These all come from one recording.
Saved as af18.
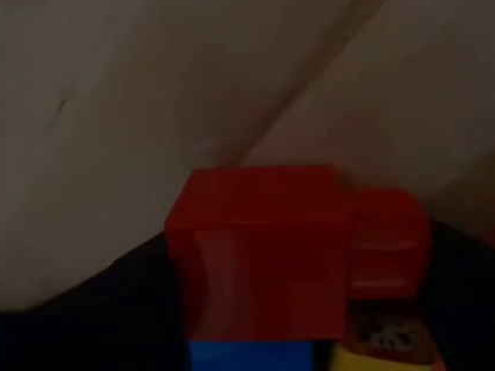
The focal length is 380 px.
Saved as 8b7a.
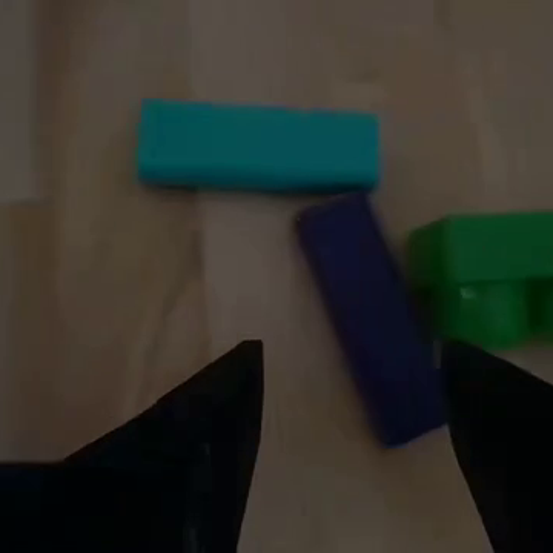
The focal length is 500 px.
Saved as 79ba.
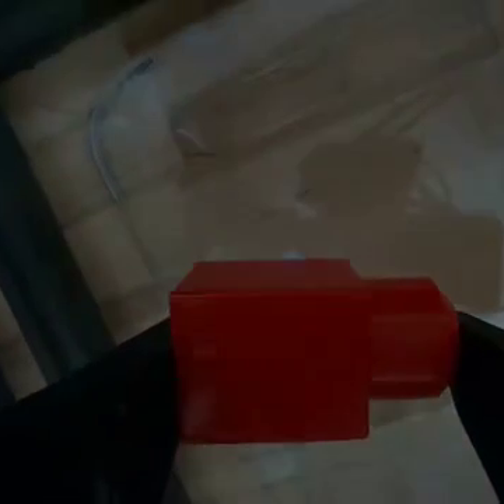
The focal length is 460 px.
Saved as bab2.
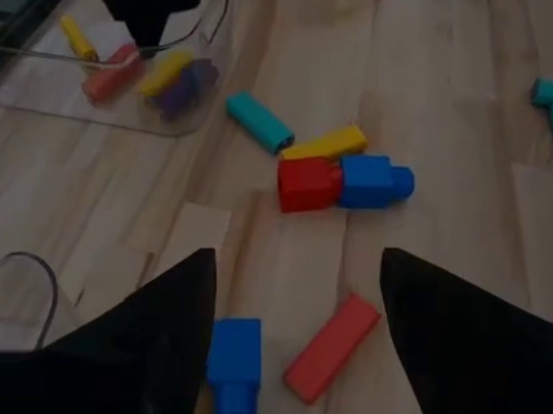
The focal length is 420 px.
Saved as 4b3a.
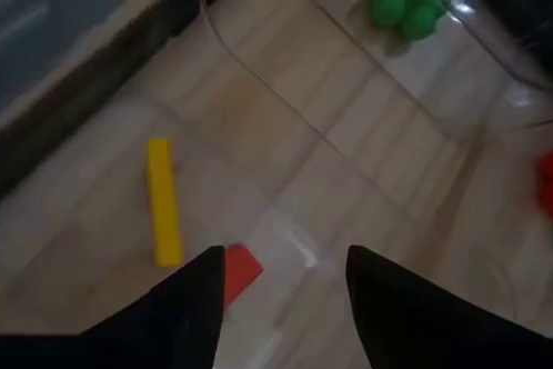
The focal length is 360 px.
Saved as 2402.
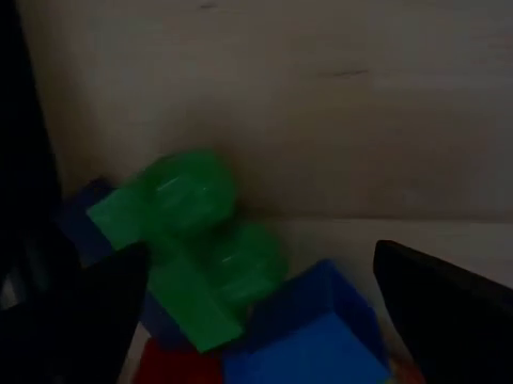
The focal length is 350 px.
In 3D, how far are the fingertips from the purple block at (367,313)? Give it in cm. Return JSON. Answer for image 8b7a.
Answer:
{"value_cm": 4.1}
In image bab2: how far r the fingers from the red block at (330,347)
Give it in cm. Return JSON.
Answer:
{"value_cm": 18.2}
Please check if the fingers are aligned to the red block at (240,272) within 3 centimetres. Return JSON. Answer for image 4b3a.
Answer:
{"value": false}
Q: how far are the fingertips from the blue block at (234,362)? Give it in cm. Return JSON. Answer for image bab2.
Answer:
{"value_cm": 16.5}
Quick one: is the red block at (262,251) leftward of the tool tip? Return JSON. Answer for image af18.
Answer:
{"value": true}
